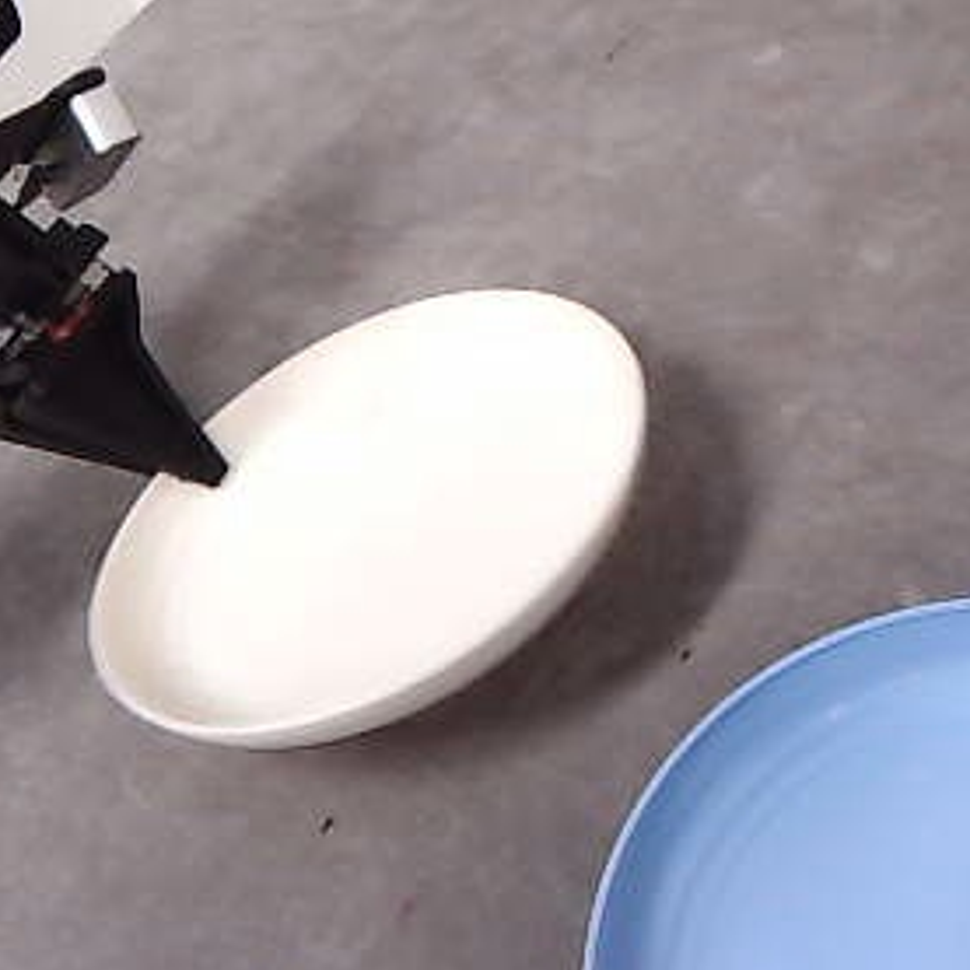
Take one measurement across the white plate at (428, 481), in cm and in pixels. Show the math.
Physical size ~ 19.1 cm
Edges: (130, 706), (620, 339)
Size in pixels = sqrt((620 - 130)**2 + (706 - 339)**2) = 612 px
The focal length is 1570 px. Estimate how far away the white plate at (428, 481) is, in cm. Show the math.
Depth = focal length * physical size / size in pixels = 1570 * 19.1 / 612 = 49.0 cm
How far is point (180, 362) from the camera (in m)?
0.666
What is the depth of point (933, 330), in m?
0.510
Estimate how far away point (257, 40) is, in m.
0.815
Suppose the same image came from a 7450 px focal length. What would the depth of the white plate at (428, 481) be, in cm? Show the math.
Depth = focal length * physical size / size in pixels = 7450 * 19.1 / 612 = 232.5 cm
